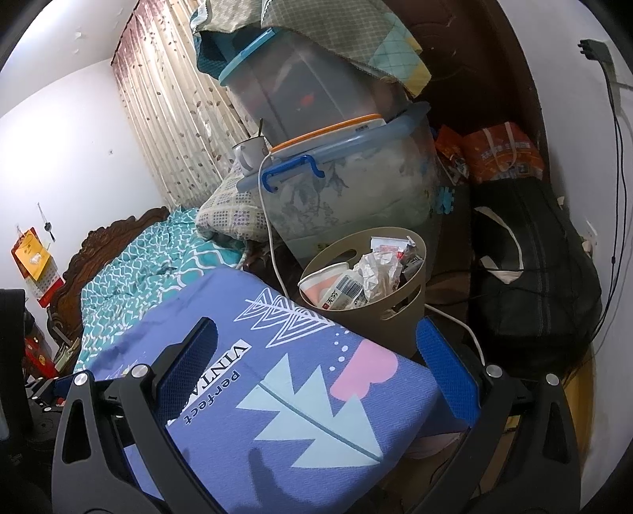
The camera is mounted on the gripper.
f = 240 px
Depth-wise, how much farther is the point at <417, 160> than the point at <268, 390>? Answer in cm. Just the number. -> 22.6
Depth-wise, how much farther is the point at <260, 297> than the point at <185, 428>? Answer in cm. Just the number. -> 20.4
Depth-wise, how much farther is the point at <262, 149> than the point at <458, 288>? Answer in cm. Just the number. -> 7.6
